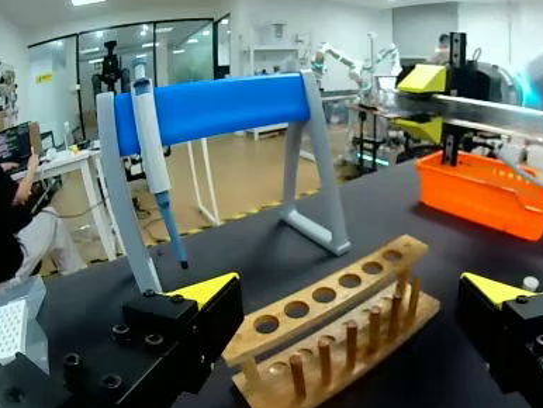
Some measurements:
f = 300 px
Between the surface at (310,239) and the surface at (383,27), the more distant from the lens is the surface at (383,27).
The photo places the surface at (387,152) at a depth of 2.57 m.
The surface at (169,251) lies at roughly 0.51 m from the camera.
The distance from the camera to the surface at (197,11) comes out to 4.89 m.
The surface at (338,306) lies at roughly 0.24 m from the camera.
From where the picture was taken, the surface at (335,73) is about 5.04 m away.
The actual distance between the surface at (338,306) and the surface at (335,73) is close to 5.50 m.
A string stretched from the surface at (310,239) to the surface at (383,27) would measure 6.29 m.
